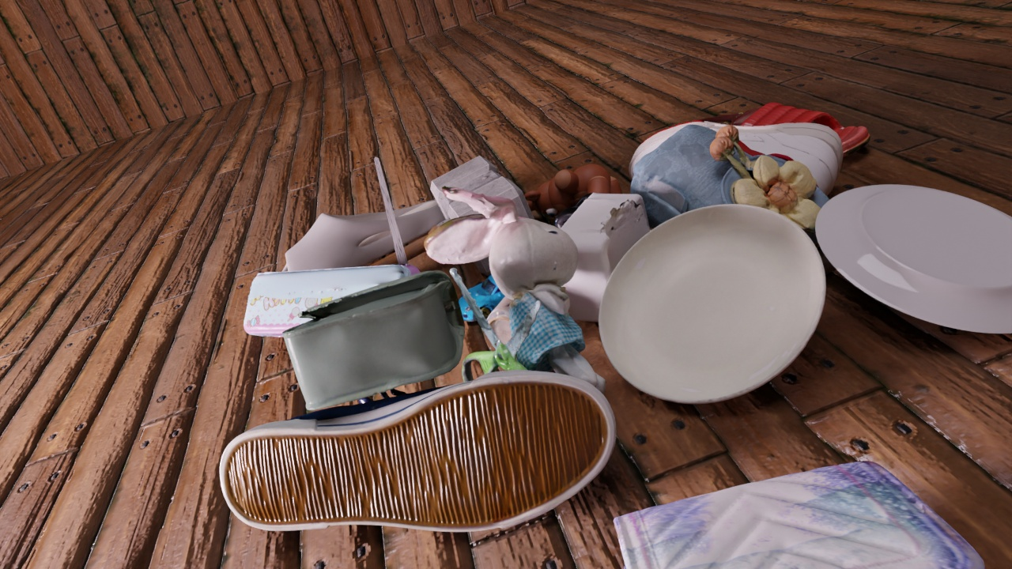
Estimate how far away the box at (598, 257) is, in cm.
68.5
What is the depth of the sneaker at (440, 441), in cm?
55.5
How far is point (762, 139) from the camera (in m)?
0.76
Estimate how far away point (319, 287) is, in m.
0.76
